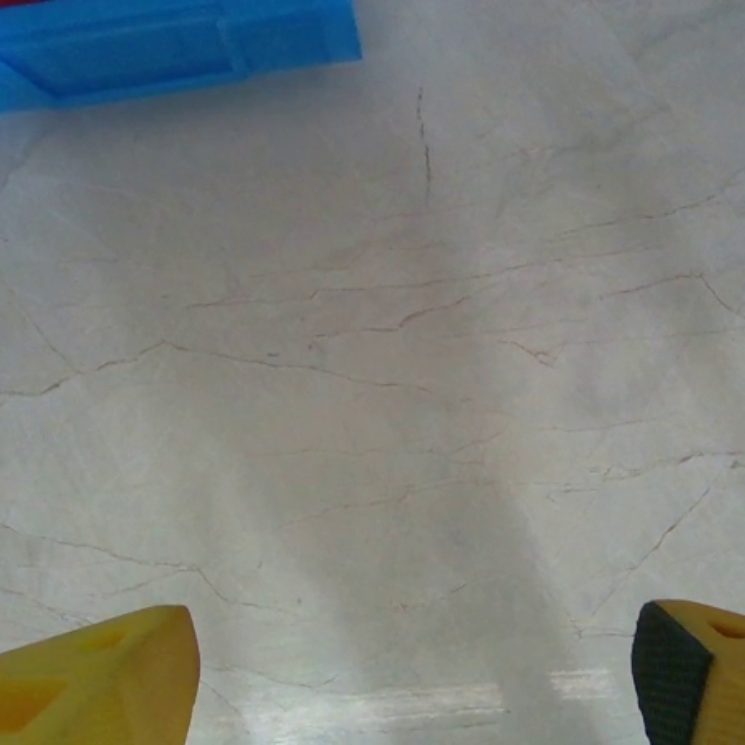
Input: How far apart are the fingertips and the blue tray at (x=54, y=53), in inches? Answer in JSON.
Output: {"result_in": 8.4}
